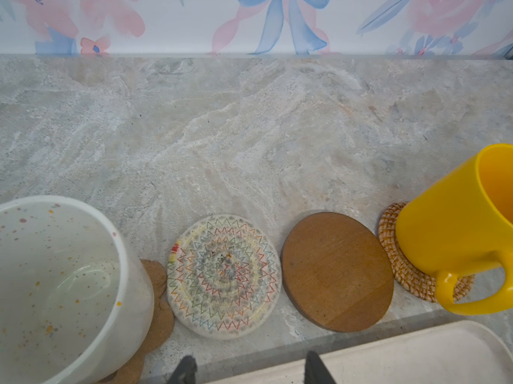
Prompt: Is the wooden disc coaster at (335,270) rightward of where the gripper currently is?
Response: yes

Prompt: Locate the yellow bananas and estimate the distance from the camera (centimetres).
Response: I can't find the yellow bananas in this picture.

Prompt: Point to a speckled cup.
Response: (18,297)

